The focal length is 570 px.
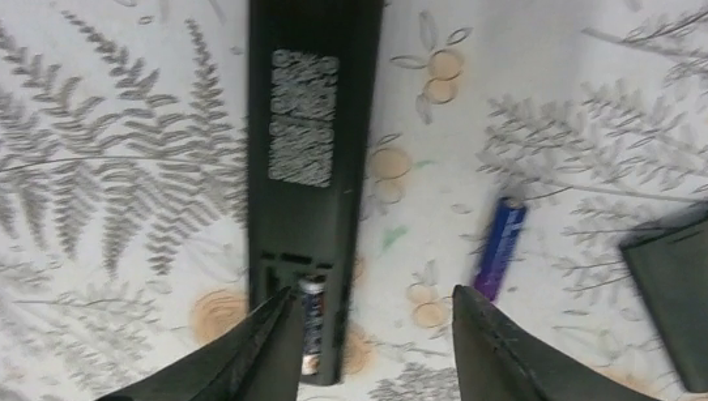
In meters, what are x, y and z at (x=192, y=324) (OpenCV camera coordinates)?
(-0.067, 0.052, 0.235)

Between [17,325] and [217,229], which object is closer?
[217,229]

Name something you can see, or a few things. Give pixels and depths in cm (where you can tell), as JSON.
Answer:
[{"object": "dark battery", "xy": [311, 321]}, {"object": "purplish-blue battery", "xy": [498, 248], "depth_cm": 18.7}, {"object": "remote", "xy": [311, 158], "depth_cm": 17.7}]

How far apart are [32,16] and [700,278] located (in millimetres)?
235

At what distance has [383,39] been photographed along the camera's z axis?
0.17m

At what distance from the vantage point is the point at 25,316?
0.25 metres

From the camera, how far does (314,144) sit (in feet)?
0.57

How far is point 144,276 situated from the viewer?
23.0cm

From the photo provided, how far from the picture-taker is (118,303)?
0.783 ft

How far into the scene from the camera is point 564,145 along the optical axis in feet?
0.57

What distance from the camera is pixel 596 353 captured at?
201 millimetres

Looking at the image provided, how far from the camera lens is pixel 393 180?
19.1 cm

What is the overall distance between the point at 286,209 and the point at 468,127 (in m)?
0.06

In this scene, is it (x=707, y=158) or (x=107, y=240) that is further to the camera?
(x=107, y=240)

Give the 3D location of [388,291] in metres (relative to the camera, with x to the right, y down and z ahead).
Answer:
(0.013, 0.034, 0.209)

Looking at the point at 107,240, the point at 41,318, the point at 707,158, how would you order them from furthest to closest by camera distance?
the point at 41,318 → the point at 107,240 → the point at 707,158

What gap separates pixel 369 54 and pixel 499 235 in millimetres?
72

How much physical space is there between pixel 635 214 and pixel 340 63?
10.5 centimetres
